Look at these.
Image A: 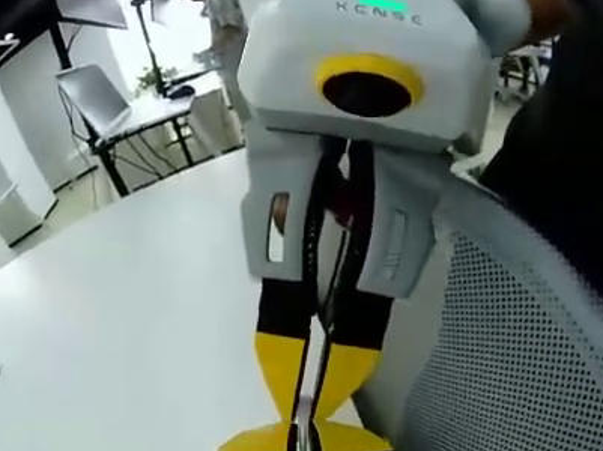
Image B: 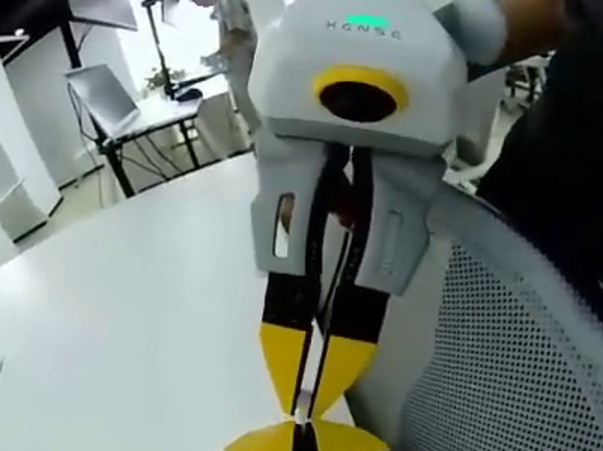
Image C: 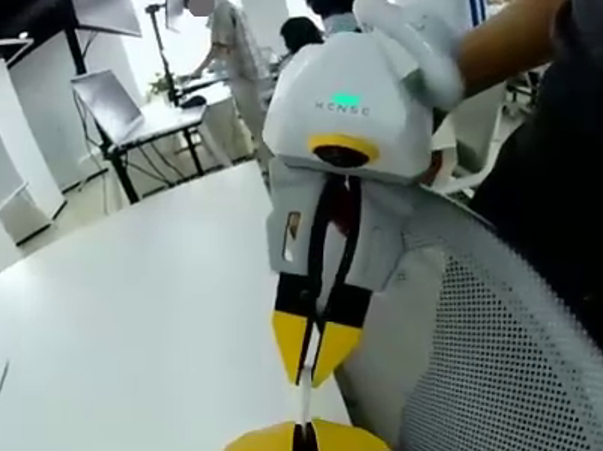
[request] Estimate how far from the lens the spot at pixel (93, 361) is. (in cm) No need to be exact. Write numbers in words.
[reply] Thirty-five centimetres
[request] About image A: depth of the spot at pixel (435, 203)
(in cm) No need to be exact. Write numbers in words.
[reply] Twelve centimetres
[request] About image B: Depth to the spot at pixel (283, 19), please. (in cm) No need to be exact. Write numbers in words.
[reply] Seven centimetres
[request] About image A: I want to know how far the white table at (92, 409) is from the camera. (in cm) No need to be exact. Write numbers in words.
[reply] Twenty-seven centimetres
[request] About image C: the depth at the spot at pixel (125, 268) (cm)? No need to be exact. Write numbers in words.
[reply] Fifty-two centimetres
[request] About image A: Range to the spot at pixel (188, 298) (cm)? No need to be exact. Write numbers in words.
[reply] Thirty-nine centimetres
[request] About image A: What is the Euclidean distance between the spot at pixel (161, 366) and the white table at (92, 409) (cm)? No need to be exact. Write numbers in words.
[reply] Eleven centimetres
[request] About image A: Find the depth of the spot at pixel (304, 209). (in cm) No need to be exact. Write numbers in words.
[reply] Twelve centimetres
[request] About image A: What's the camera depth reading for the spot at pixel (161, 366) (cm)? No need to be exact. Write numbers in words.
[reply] Thirty-one centimetres
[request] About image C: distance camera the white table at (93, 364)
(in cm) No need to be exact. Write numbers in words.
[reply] Thirty-four centimetres
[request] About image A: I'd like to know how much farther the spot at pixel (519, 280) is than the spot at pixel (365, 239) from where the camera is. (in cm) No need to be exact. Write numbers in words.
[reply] Three centimetres
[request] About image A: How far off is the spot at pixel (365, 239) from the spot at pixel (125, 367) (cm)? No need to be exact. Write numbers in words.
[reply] Thirty-four centimetres
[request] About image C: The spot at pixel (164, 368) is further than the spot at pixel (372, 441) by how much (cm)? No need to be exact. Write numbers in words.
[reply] Twenty-four centimetres
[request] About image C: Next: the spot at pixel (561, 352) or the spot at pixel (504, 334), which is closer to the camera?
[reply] The spot at pixel (561, 352)
